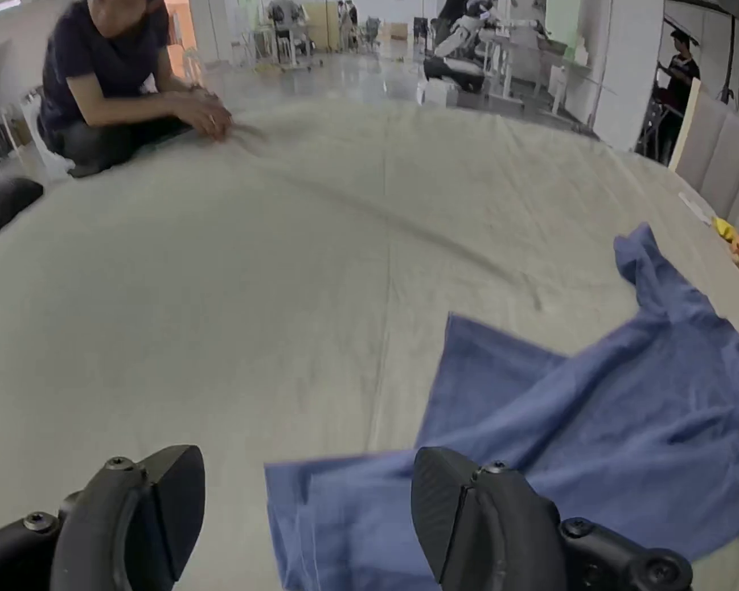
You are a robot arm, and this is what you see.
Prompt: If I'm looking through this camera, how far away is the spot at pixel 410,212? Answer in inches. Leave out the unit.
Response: 16.1

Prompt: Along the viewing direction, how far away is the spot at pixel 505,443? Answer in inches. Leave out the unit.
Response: 8.3

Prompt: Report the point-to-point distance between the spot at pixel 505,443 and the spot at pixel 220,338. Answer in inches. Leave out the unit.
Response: 9.7

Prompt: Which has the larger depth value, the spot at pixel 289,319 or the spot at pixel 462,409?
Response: spot at pixel 289,319

